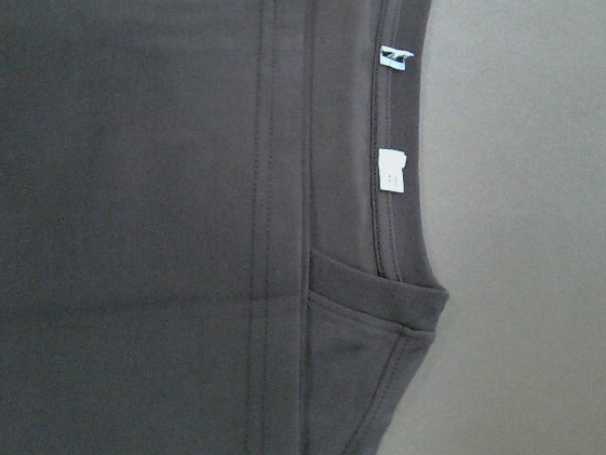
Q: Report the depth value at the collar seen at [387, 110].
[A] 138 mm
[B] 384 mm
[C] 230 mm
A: [C] 230 mm
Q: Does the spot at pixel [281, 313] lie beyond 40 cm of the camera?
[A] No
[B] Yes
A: [A] No
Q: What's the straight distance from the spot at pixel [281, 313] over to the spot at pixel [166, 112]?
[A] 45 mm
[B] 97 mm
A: [B] 97 mm
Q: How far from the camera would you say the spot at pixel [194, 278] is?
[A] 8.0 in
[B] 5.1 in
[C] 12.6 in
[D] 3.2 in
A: [A] 8.0 in
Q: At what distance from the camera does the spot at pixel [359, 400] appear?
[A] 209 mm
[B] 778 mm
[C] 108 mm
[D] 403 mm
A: [A] 209 mm
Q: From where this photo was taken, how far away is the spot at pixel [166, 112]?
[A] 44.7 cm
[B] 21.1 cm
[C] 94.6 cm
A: [B] 21.1 cm
